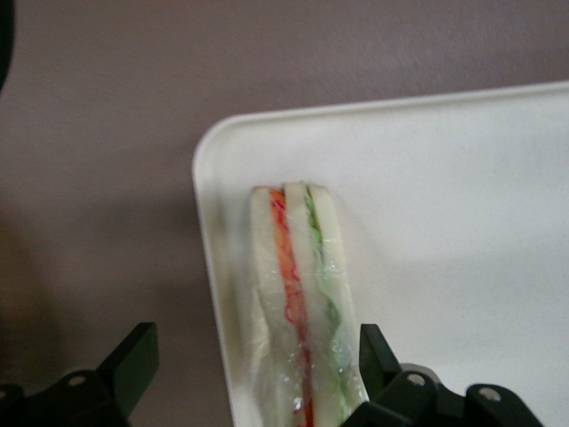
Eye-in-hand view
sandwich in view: Yes.
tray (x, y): (462, 223)
